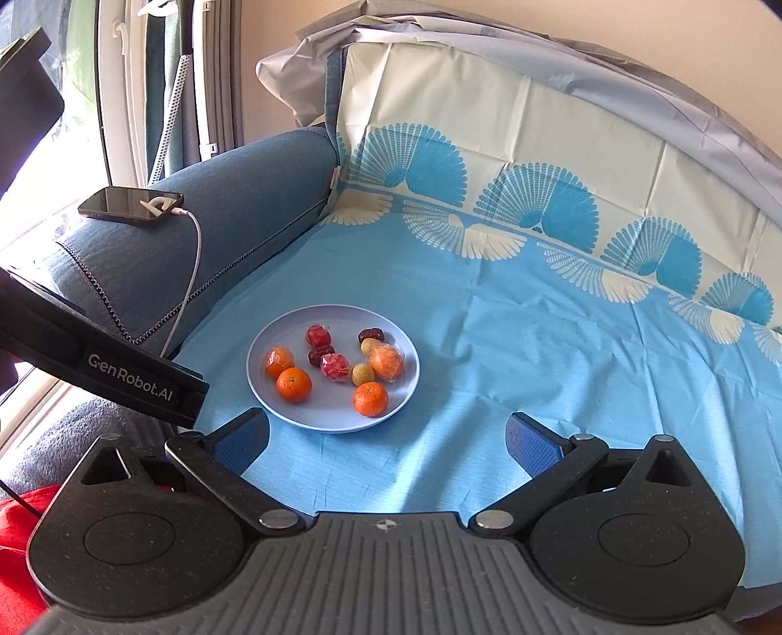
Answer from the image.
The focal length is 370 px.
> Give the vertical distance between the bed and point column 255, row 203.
About 11 cm.
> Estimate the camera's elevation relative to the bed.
About 33 cm.
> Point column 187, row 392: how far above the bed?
About 22 cm.
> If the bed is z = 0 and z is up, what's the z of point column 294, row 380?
About 3 cm.
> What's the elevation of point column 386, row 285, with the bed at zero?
About 0 cm.
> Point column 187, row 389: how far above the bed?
About 22 cm.
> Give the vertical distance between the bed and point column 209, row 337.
About 2 cm.
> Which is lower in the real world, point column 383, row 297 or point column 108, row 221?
Point column 383, row 297.
